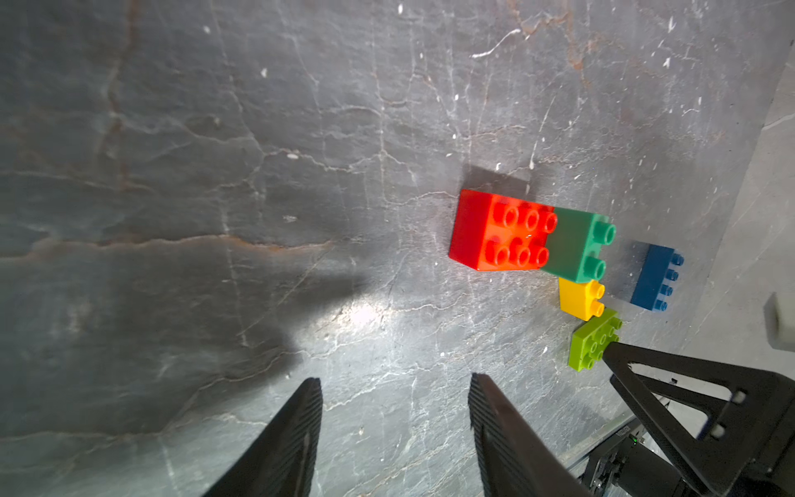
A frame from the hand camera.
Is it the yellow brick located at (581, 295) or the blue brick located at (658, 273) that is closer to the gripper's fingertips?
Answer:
The yellow brick
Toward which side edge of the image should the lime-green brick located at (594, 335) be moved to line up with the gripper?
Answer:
Left
